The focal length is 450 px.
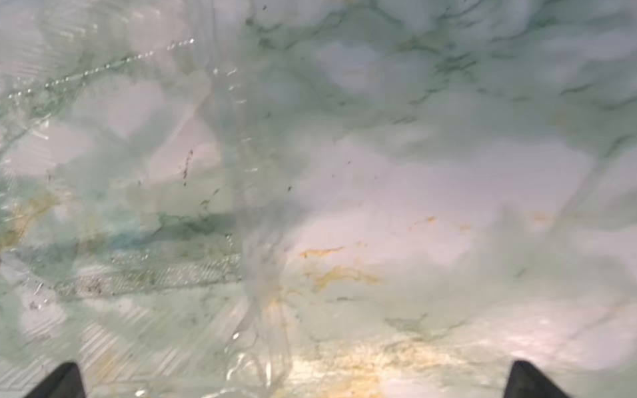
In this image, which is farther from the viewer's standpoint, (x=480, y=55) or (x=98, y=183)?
(x=98, y=183)

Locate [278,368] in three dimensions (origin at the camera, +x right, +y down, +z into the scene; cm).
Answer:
(-1.7, 6.5, 19.9)

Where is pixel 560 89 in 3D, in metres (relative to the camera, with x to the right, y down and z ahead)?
(0.082, -0.036, 0.156)

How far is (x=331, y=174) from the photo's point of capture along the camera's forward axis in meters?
0.178

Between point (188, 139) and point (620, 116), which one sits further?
point (188, 139)

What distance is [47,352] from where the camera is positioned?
8.86 inches

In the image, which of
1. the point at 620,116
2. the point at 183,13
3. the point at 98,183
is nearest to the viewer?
the point at 620,116

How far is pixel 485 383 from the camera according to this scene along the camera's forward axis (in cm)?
18.1

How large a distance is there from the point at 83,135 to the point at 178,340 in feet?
0.323

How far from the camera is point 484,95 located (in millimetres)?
161

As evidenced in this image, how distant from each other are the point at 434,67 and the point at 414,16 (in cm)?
1.9

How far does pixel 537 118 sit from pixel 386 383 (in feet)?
0.359

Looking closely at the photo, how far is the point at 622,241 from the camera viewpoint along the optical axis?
0.162 meters

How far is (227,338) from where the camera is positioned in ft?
0.660

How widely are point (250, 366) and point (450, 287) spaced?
8.9cm

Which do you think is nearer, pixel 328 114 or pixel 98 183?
pixel 328 114

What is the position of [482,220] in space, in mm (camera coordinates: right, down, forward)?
(59, 6, 170)

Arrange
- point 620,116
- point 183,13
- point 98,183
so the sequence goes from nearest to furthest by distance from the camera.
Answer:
point 620,116
point 183,13
point 98,183

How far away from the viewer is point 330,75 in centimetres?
17.0

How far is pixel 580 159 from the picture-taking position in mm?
160

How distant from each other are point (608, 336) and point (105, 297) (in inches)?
8.03

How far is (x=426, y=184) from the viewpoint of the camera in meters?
0.171

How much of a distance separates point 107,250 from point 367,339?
4.82 inches
